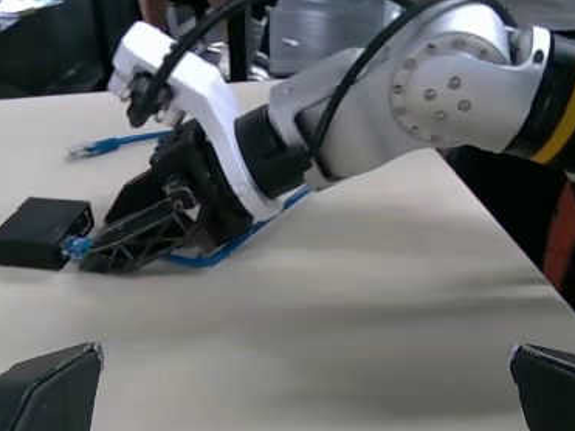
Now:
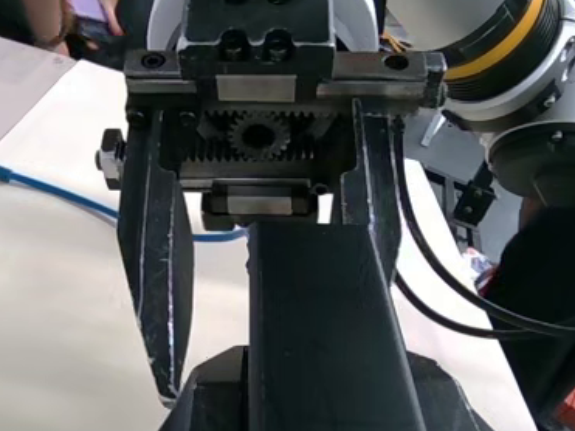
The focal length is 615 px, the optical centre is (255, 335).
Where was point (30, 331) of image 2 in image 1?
out of view
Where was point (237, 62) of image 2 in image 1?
moved
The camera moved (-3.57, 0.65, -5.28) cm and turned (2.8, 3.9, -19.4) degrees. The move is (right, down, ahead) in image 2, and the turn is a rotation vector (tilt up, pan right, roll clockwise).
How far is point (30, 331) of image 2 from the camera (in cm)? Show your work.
In image 1: out of view, so can't triangulate
Estimated depth ≈ 31.3 cm
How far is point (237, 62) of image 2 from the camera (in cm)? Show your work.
In image 1: it moved, so can't triangulate
Estimated depth ≈ 13.5 cm
